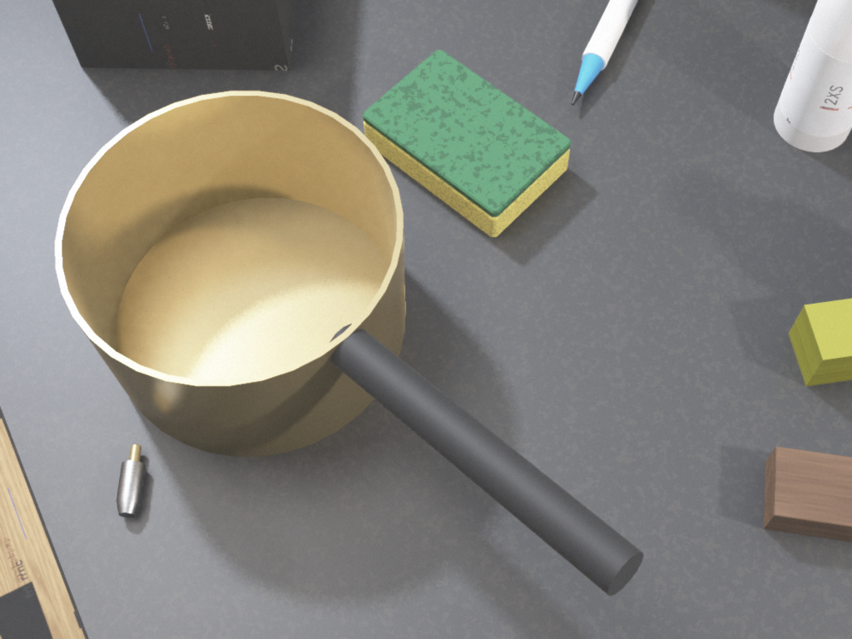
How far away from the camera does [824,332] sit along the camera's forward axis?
1.947 ft

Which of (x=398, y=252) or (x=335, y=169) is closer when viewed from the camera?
(x=398, y=252)

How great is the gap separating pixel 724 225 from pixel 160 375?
33.7cm

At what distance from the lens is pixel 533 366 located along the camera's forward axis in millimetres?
624

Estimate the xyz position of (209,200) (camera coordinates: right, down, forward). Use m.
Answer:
(-0.126, -0.070, 0.666)

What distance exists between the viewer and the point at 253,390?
0.53m

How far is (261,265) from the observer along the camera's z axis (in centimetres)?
65.4

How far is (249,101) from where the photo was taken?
0.60 meters

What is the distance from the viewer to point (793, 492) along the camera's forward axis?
56.4 cm

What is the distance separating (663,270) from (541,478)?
21.8cm

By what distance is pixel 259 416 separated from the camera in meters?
0.56

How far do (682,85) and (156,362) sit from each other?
0.36 m

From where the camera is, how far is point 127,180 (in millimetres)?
609

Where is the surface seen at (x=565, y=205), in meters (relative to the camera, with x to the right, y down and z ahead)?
(0.082, -0.067, 0.673)

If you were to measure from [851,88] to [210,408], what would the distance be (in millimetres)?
390

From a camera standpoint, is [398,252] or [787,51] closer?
[398,252]

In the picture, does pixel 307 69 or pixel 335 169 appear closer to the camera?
pixel 335 169
